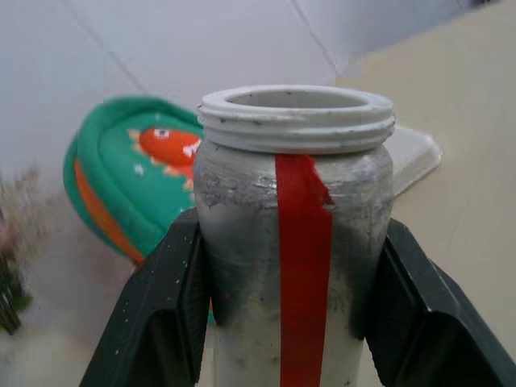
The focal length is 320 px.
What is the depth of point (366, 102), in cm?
7.6
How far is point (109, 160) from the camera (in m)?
0.30
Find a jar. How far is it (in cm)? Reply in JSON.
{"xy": [293, 243], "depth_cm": 6.1}
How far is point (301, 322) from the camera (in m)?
0.07
